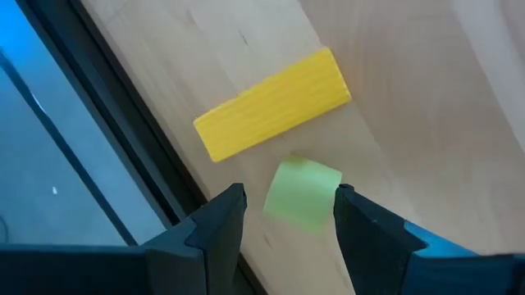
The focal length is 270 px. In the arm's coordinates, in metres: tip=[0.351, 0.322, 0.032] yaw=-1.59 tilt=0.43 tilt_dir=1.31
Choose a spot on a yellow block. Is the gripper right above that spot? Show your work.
Yellow block: pixel (273, 115)
Where the gripper would land: (304, 179)
Gap right in the image ≈ -0.015 m
Gap up in the image ≈ 0.032 m
Image right, in the arm's axes = (cos(yaw), sin(yaw)) = (cos(-1.59), sin(-1.59)) = (-0.019, -1.000)
Image up, in the arm's axes = (-sin(yaw), cos(yaw)) = (1.000, -0.019)
Move = gap right · image right + gap up · image up = -0.015 · (-0.019, -1.000) + 0.032 · (1.000, -0.019) = (0.032, 0.014) m
New position = tip + move = (0.351, 0.322) + (0.032, 0.014) = (0.383, 0.336) m
Distance to move = √(0.032² + 0.014²) = 0.035 m
Lined up (within 0.02 m)? 0.035 ≥ 0.02, so no
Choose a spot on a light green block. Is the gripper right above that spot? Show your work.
Light green block: pixel (301, 196)
Where the gripper would land: (304, 179)
Gap right in the image ≈ -0.002 m
Gap up in the image ≈ -0.009 m
Image right, in the arm's axes = (cos(yaw), sin(yaw)) = (cos(-1.59), sin(-1.59)) = (-0.019, -1.000)
Image up, in the arm's axes = (-sin(yaw), cos(yaw)) = (1.000, -0.019)
Move = gap right · image right + gap up · image up = -0.002 · (-0.019, -1.000) + (-0.009) · (1.000, -0.019) = (-0.009, 0.002) m
New position = tip + move = (0.351, 0.322) + (-0.009, 0.002) = (0.342, 0.324) m
Distance to move = √((-0.009)² + 0.002²) = 0.009 m
Lined up (within 0.02 m)? 0.009 < 0.02, so yes
